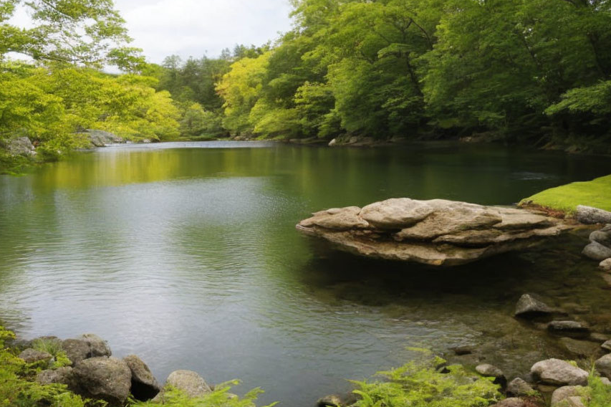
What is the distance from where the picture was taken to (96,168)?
1586 inches

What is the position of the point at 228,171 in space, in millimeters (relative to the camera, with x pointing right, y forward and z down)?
(-5709, 35163, -2411)

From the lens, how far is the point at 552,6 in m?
19.5

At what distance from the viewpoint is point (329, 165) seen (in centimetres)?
3541

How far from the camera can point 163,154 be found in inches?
2164

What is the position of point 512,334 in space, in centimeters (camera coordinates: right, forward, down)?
(392, 881, 246)

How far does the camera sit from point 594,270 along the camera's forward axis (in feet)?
39.2

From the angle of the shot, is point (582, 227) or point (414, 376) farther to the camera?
point (582, 227)

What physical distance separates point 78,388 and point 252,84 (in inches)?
2873

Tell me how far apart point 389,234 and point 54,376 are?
9.00 meters

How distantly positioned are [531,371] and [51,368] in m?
7.35

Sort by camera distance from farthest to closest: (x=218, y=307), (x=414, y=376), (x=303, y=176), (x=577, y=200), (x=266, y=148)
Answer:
(x=266, y=148) > (x=303, y=176) > (x=577, y=200) > (x=218, y=307) > (x=414, y=376)

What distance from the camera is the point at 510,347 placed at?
8277 millimetres

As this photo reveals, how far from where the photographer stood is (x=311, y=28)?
61.0m

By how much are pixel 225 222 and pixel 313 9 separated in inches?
1751

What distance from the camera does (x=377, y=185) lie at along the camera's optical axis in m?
24.7

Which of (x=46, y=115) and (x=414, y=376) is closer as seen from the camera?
(x=414, y=376)

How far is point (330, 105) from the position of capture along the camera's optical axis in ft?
201

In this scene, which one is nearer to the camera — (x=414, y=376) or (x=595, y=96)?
(x=414, y=376)

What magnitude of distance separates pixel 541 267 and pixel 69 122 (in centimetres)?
1402

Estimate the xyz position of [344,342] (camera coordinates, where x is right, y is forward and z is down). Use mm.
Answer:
(742, 8960, 2613)

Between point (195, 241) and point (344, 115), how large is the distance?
3858cm

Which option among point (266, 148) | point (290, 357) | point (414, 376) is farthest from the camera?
point (266, 148)
